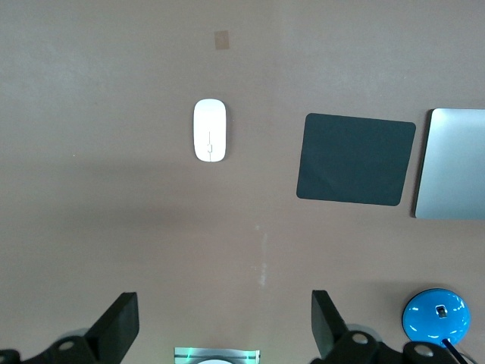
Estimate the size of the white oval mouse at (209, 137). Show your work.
Physical size ~ 11.3 cm
Opposite edges: (209, 98), (209, 161)
Size in the image = 161 - 98 = 63 px
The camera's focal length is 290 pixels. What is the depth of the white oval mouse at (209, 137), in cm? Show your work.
Distance = focal length * physical size / size in the image = 290 * 11.3 / 63 = 52.0 cm
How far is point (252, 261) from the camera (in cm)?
61.2
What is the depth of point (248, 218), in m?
0.588
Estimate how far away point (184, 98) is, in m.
0.529
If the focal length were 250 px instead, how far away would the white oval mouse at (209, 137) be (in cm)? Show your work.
Distance = focal length * physical size / size in the image = 250 * 11.3 / 63 = 44.8 cm
